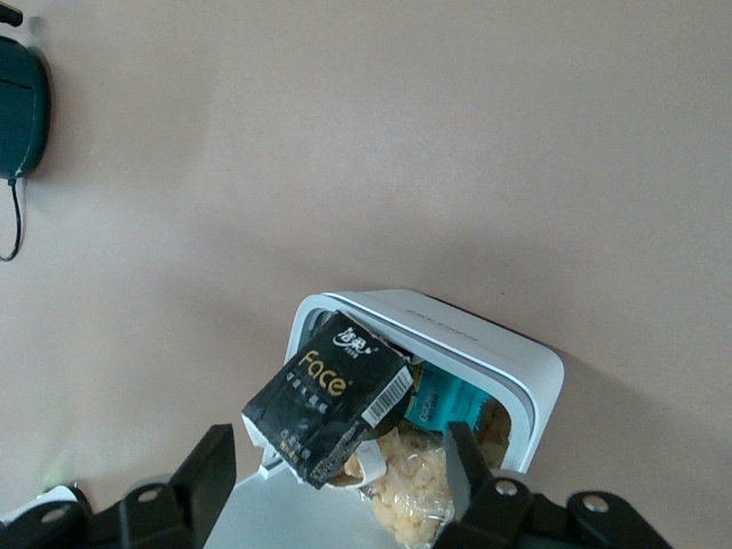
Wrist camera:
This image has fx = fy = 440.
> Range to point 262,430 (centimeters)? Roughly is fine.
approx. 20 cm
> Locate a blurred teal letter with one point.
not visible
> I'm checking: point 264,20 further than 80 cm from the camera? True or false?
false
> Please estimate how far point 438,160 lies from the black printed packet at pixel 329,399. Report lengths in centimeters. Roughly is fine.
approx. 22 cm
